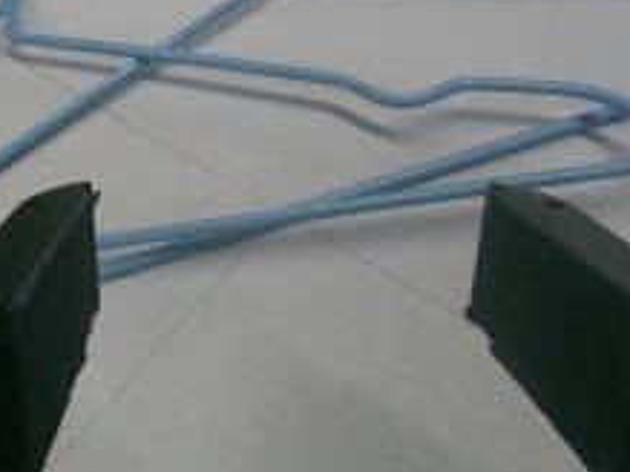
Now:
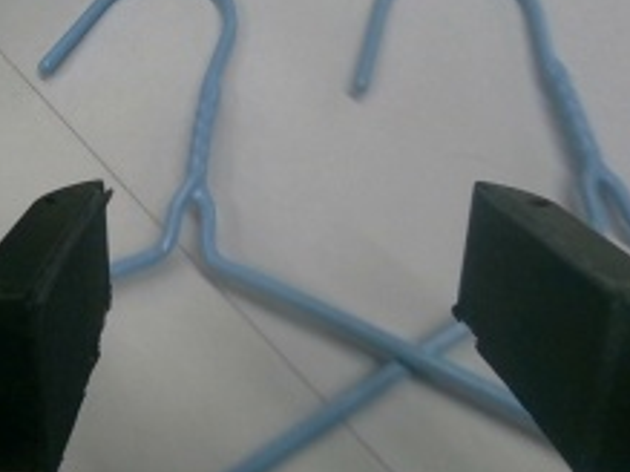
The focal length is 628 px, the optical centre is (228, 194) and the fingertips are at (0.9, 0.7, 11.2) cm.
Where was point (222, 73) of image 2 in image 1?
out of view
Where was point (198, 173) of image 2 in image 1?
[10, 5]
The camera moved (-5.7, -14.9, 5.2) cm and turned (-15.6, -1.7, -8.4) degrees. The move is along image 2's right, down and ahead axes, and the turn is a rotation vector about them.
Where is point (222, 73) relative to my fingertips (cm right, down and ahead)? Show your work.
Same point in image 1: out of view, so can't triangulate
Estimated depth ≈ 19.0 cm
Right of the camera = (x − centre x) × depth ÷ focal length = (222 − 228) × 19.0 ÷ 628 = -0.2 cm
Down from the camera = (y − centre y) × depth ÷ focal length = (73 − 194) × 19.0 ÷ 628 = -3.7 cm
From the fingertips = (right, down, depth) − fingertips = (-0.2, -3.7, 19.0) − (0.9, 0.7, 11.2) = (-1.1, -4.4, 7.8) cm
Would the fingertips close on that exact spot? no
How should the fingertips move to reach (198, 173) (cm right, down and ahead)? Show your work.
Same point in image 1: (10, 5)
Lens distortion: small
With the camera's turn undone = (10, 5) rotated by (15.6, 1.7, 8.4) degrees = (49, -235)
Parallax in y = -235 − 173 = -408 px
Pixels from centre = -235 − 194 = -429 px
Depth = (focal length × move down − pixels from centre × move ahead) ÷ parallax = (628 × (-14.9) − (-429) × 5.2) ÷ (-408) = (-9357.2 − (-2230.8)) ÷ (-408) = -7126.4 ÷ (-408) = 17.5 cm
Right of the camera = (x − centre x) × depth ÷ focal length = (198 − 228) × 17.5 ÷ 628 = -0.8 cm
Down from the camera = (y − centre y) × depth ÷ focal length = (173 − 194) × 17.5 ÷ 628 = -0.6 cm
From the fingertips = (right, down, depth) − fingertips = (-0.8, -0.6, 17.5) − (0.9, 0.7, 11.2) = (-1.7, -1.3, 6.3) cm
Would the fingertips close on that exact spot? no
